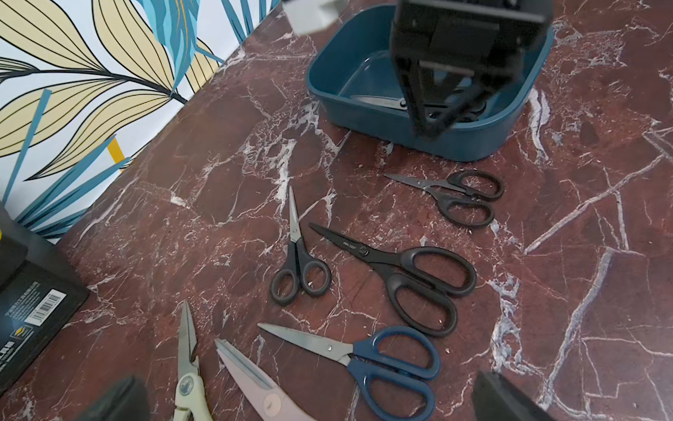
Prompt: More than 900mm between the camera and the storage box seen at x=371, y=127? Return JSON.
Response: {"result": false}

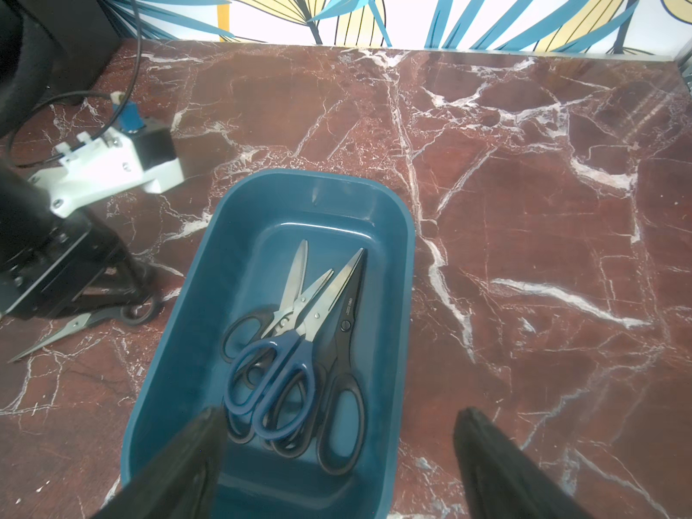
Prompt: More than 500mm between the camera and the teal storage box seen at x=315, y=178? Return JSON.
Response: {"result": false}

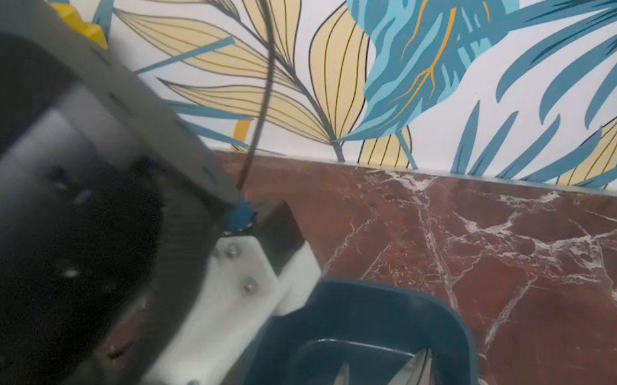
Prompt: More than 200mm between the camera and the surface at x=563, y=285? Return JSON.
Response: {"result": true}

